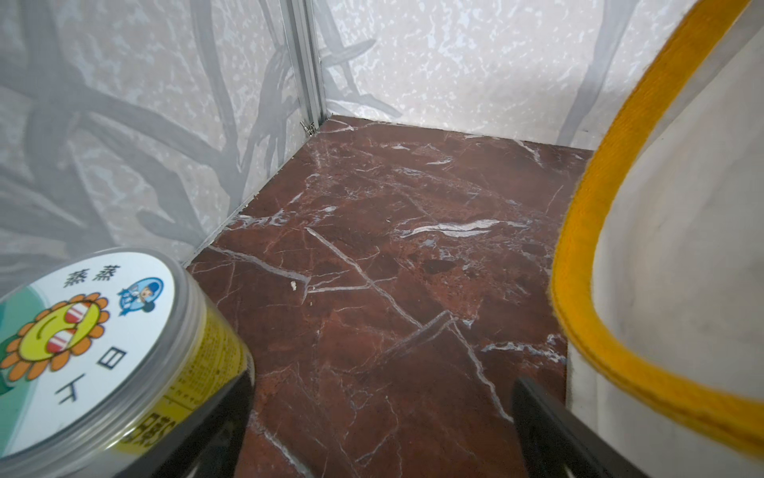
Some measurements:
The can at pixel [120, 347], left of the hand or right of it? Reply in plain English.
Relative to the end effector, the can at pixel [120, 347] falls on the left.
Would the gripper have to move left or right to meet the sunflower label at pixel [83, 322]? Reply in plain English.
To line up with the sunflower label at pixel [83, 322], the gripper must shift left.
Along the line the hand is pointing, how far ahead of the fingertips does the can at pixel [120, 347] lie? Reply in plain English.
The fingertips would draw even with the can at pixel [120, 347] after a forward move of 8mm.
